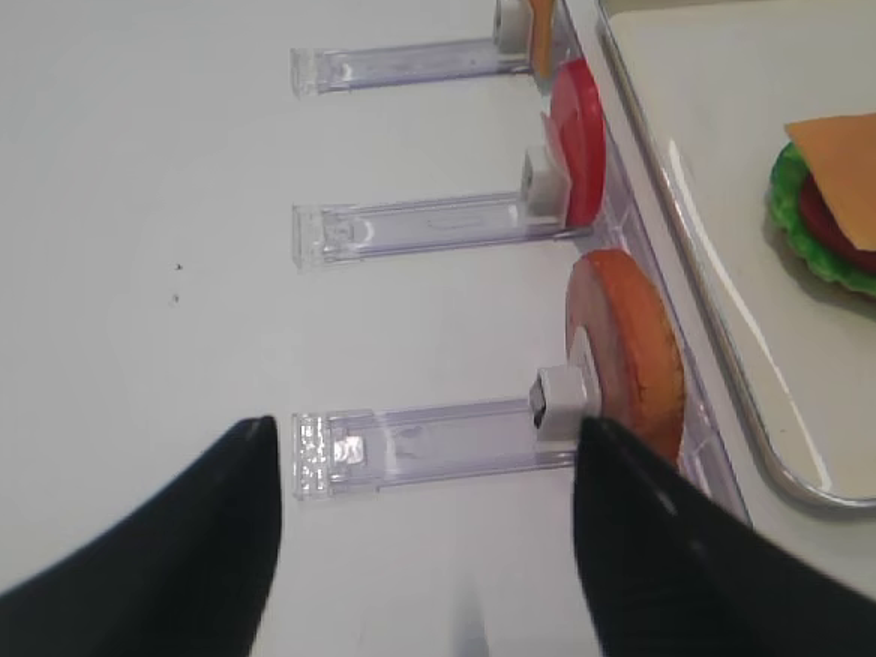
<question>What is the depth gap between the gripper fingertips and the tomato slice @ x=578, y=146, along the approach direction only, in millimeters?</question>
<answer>Approximately 247mm</answer>
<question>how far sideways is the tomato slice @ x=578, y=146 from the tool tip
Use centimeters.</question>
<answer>Right 7.6cm</answer>
